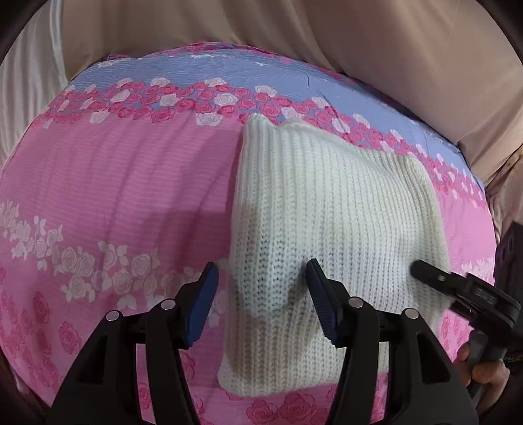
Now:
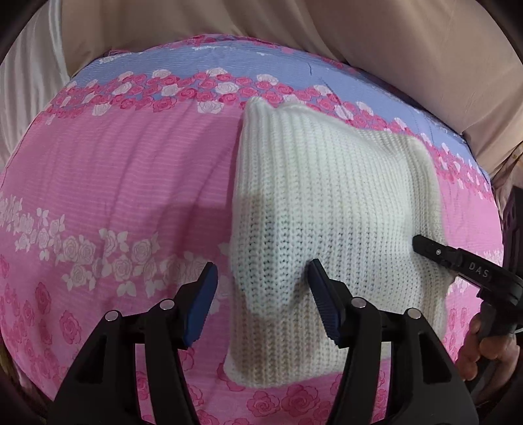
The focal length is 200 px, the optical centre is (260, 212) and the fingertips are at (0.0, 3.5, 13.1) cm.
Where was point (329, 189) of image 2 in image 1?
[323, 210]
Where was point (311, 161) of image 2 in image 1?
[308, 181]
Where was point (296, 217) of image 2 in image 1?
[291, 238]
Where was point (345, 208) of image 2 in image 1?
[337, 229]
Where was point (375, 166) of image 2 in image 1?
[370, 186]
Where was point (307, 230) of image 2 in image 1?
[300, 251]
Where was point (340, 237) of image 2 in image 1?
[331, 257]
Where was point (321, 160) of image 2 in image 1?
[318, 180]
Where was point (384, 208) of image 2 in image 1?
[376, 228]
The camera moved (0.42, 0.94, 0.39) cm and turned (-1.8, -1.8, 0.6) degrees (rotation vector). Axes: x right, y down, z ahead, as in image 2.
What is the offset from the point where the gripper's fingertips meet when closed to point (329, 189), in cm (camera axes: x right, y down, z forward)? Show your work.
Same point in image 1: (323, 210)
Lens distortion: small
With the camera's turn undone = (323, 210) rotated by (1.8, 1.8, -0.6) degrees = (330, 203)
Parallax in y = 203 - 189 = 14 px
Pixels from centre = 203 - 212 = -9 px
Depth = (focal length * move down - pixels from centre * move ahead) / parallax = (200 * 0.94 - (-9) * 0.39) / 14 = (188 - (-3.51)) / 14 = 191.51 / 14 = 13.7 cm
Right of the camera: about 5.0 cm
Down from the camera: about -1.7 cm
Offset = (right, down, depth) - fingertips = (5.0, -1.7, 13.7) - (0.0, 3.5, 13.1) = (5.0, -5.2, 0.6) cm
Between the fingers? no
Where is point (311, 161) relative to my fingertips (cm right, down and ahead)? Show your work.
Same point in image 1: (308, 181)
Lens distortion: too large to triangulate
Depth by eye: about 14.8 cm
Right of the camera: about 3.9 cm
Down from the camera: about -4.0 cm
Offset = (right, down, depth) - fingertips = (3.9, -4.0, 14.8) - (0.0, 3.5, 13.1) = (3.9, -7.5, 1.7) cm
Between the fingers? no
